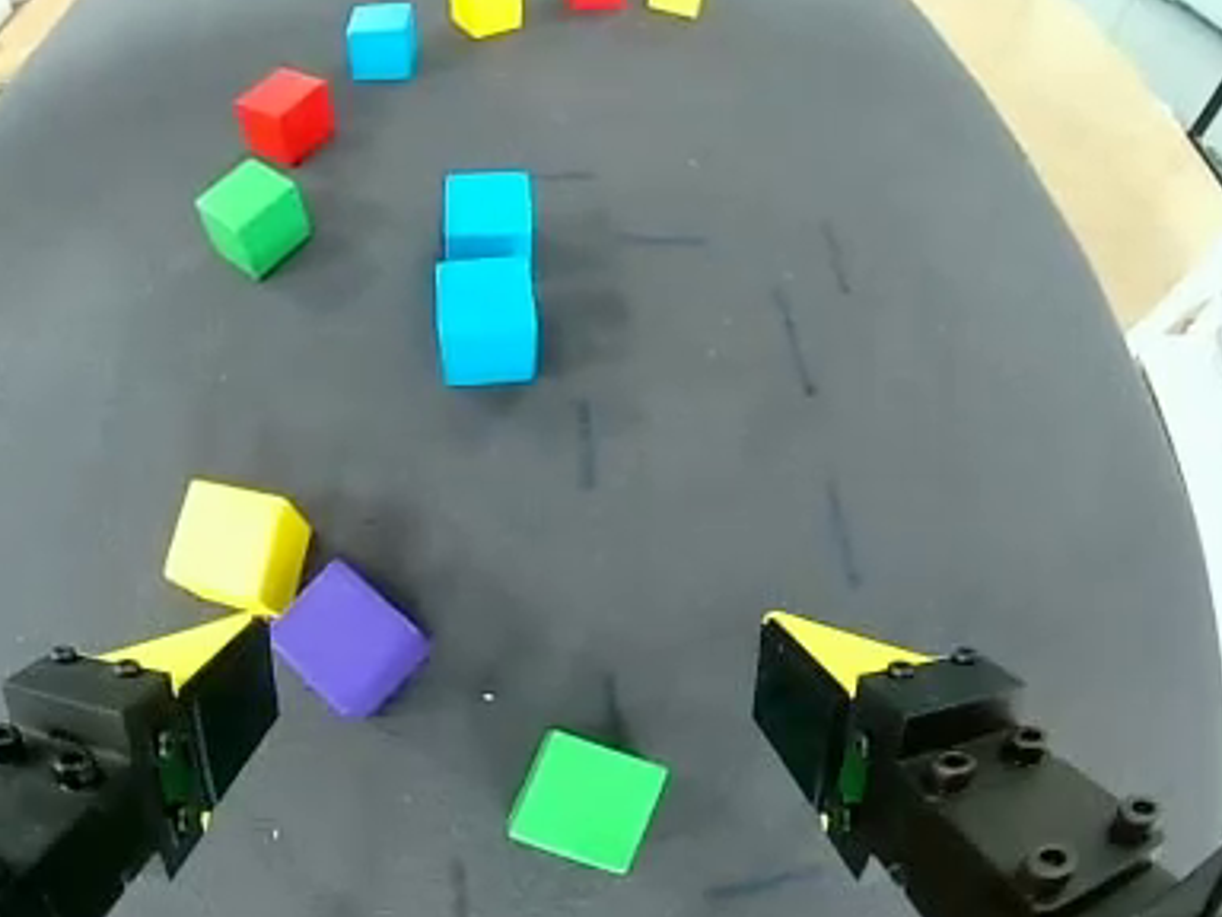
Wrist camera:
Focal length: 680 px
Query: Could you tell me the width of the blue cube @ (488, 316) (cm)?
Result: Around 3.0 centimeters.
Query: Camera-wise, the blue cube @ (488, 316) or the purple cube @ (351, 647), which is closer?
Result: The purple cube.
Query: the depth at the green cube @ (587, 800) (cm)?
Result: Around 13.7 centimeters.
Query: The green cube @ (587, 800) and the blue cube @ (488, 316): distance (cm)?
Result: Around 13.9 centimeters.
